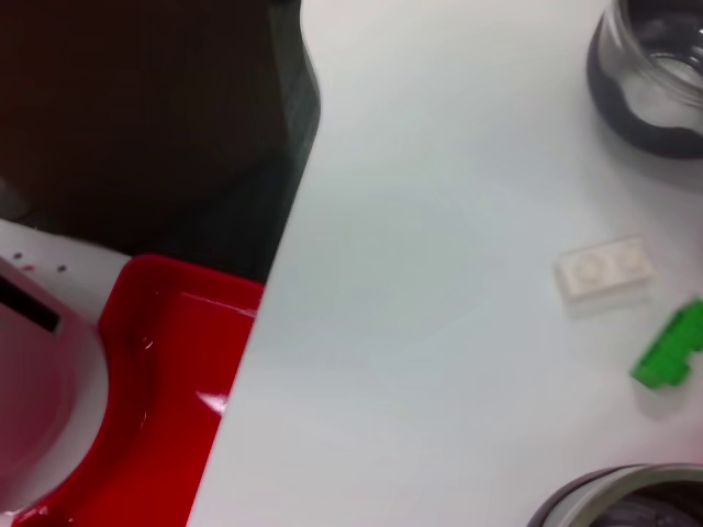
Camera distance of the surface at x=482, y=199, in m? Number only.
0.262

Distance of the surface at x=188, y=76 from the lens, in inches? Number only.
29.9

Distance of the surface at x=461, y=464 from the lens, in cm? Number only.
22.7

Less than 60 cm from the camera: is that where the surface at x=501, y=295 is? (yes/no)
yes

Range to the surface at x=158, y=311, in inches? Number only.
28.1

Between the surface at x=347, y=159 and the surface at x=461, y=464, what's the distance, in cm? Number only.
12.5

